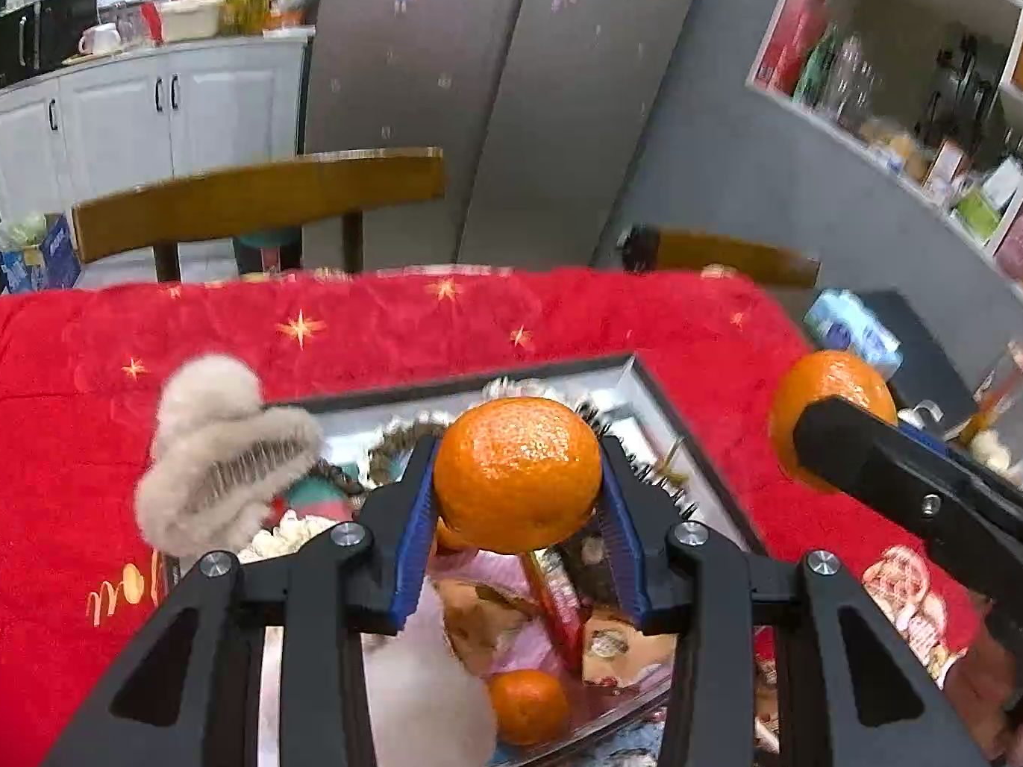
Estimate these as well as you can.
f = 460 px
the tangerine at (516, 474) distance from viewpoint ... 91mm.
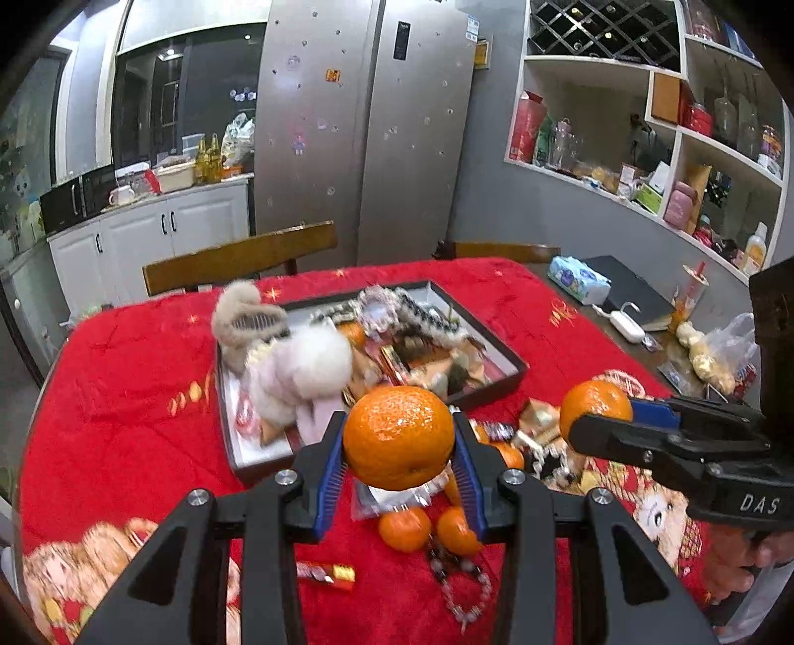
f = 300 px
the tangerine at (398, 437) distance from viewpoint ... 93mm.
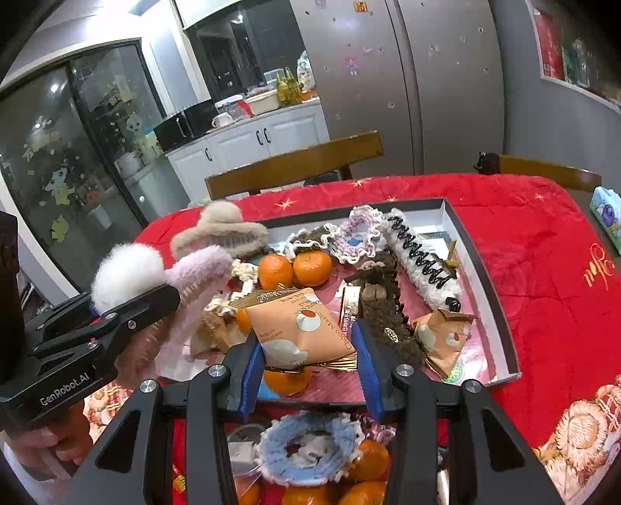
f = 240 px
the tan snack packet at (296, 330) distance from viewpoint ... 98mm.
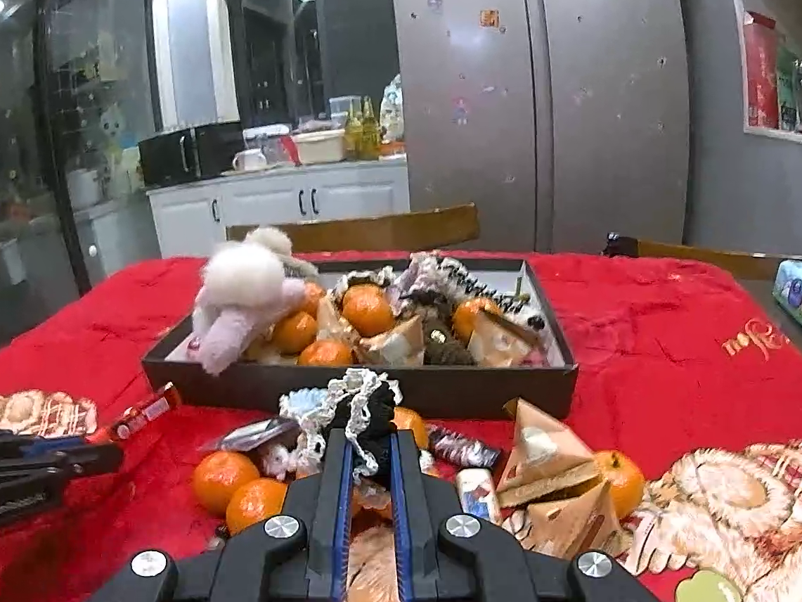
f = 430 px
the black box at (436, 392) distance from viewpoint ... 263mm.
